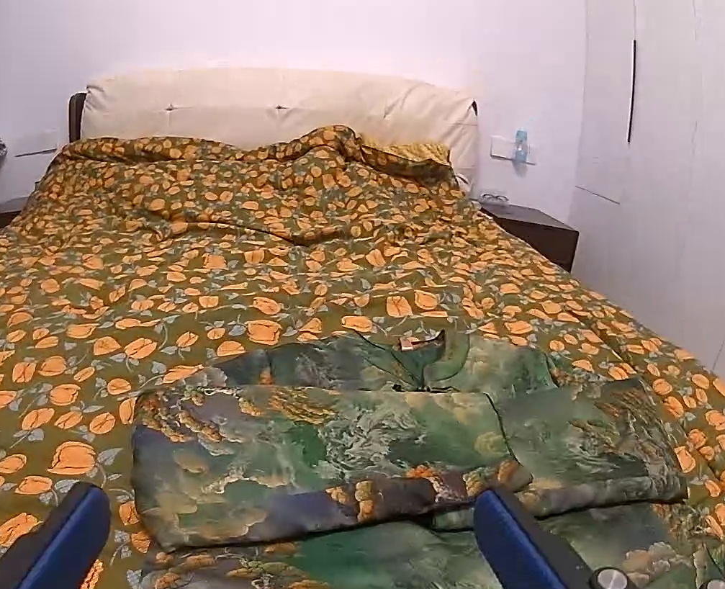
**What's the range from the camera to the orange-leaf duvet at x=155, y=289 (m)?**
About 0.740 m

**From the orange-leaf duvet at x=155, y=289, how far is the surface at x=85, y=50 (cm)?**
About 160.8 cm

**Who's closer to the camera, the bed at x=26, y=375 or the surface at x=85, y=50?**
The bed at x=26, y=375

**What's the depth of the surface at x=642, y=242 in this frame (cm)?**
About 165.7 cm

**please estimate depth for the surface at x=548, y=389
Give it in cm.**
About 51.5 cm

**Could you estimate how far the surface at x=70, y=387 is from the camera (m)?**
About 0.436 m

